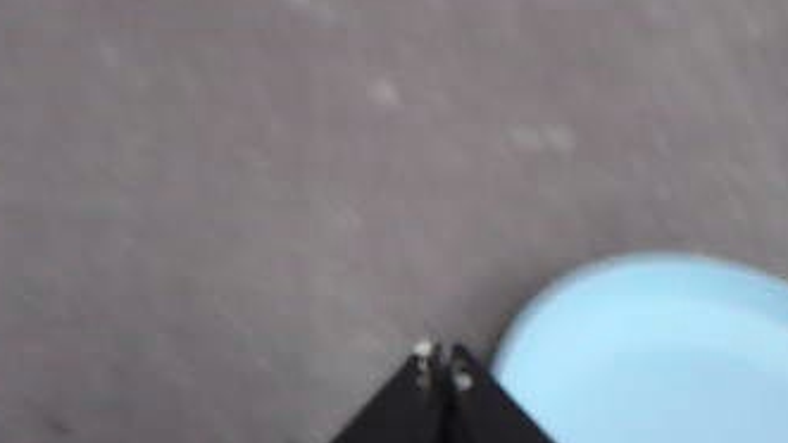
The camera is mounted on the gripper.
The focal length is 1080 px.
Input: sideways offset the whole plate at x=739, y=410 vs gripper
Use cm. Round it. Say it as you would aloud.
Output: right eleven centimetres
Input: The whole plate is how far from the camera? Use cm. Round it. Say it as you would aloud.
Output: forty-one centimetres
Input: Quick one: in the hand's frame, is the whole plate up or down from the tool line, and how far? Use cm. Round it. Say it as you would aloud.
Output: down sixteen centimetres
